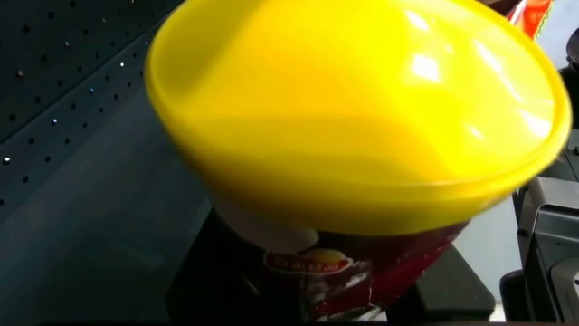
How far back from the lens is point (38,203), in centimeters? 25.7 centimeters.
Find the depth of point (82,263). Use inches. 9.0 inches.
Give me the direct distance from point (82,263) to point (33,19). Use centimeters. 20.0 centimeters.
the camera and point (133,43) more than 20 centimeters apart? Yes.
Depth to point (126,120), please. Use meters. 0.327 meters.
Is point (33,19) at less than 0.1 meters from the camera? No.
